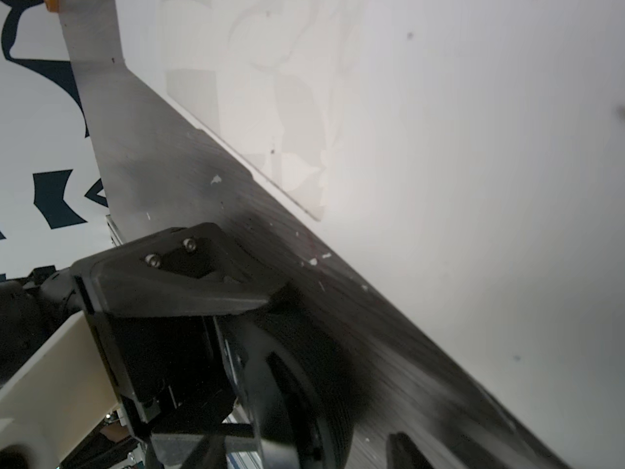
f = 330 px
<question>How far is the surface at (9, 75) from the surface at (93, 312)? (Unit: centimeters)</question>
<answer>Approximately 59.3 cm</answer>
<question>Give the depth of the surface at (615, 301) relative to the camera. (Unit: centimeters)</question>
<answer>Approximately 5.1 cm</answer>
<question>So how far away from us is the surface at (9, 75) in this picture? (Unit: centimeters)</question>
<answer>Approximately 53.3 cm</answer>
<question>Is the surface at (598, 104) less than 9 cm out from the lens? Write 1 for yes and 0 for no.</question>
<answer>1</answer>
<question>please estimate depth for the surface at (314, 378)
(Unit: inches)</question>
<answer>Approximately 4.0 in</answer>
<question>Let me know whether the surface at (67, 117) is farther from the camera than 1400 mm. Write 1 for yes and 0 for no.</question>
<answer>0</answer>
